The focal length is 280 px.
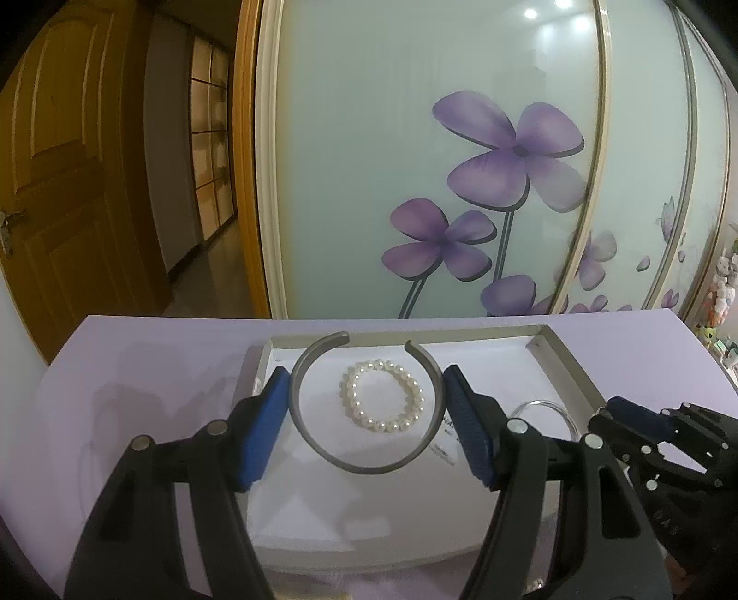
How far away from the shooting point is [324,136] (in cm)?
47.7

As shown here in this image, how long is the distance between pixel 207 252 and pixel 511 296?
2.43 m

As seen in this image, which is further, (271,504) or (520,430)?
(271,504)

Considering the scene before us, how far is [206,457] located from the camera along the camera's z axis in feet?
0.19

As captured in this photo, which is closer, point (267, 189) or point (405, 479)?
point (405, 479)

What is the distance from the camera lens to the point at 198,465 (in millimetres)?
53

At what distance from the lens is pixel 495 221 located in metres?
0.60

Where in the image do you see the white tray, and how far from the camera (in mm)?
[568, 365], 236 mm

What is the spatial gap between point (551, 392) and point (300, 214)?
1.770 ft

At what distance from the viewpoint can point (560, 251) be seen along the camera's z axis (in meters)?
0.66

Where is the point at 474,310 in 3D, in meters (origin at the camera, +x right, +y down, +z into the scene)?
(0.296, 0.025, 0.748)

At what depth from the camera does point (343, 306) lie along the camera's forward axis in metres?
0.71

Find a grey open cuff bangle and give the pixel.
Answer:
[365, 467]

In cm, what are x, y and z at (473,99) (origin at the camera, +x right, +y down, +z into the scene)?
(21.7, -41.5, 44.3)

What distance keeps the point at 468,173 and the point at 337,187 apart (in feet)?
0.92

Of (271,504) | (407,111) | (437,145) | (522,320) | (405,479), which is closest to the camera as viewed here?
(271,504)

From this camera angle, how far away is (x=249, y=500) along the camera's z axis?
138mm

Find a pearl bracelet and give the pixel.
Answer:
(383,427)

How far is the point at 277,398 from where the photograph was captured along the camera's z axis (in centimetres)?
9.7

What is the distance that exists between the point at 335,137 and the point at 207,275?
6.039 ft
